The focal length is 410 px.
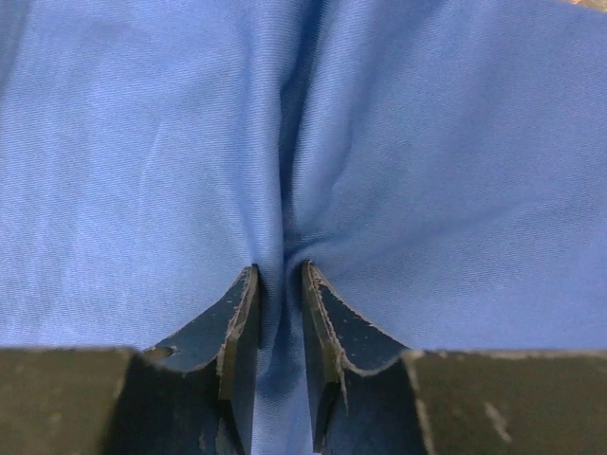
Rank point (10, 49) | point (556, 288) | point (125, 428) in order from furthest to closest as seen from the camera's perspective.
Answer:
1. point (556, 288)
2. point (10, 49)
3. point (125, 428)

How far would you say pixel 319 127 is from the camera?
0.449ft

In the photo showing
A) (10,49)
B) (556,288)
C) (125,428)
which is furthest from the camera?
(556,288)

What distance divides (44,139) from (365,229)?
0.12 metres

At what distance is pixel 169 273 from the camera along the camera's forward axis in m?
0.15

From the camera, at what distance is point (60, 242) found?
0.15 meters

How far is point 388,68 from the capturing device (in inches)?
5.43

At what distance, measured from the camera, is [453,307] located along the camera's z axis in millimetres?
156

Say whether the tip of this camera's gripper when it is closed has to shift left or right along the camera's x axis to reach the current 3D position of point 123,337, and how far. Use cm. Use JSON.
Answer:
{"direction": "left", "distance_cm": 6.2}

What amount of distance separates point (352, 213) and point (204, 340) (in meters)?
0.08

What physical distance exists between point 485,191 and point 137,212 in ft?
0.41

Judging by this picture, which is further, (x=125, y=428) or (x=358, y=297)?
(x=358, y=297)

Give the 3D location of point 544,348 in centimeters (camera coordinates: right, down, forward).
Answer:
(9.3, 4.7, 16.2)

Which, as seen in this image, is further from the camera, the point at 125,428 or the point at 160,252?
the point at 160,252

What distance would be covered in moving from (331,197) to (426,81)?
0.05 meters

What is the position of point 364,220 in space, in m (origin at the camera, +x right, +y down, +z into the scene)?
(0.021, -0.003, 0.146)

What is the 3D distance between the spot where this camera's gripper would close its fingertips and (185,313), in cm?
4.0

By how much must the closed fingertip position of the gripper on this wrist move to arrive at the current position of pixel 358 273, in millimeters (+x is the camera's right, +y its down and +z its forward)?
(29, 0, 3)

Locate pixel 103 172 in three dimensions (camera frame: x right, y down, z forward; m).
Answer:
(-0.071, -0.020, 0.143)

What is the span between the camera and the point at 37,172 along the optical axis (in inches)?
5.63

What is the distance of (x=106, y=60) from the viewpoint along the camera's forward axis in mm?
135

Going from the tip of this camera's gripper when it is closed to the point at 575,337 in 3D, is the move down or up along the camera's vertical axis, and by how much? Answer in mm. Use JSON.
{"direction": "down", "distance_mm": 25}

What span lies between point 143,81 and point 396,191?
0.310 ft

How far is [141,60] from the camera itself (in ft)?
0.44

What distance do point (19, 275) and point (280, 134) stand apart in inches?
4.43

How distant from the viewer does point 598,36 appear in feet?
0.46
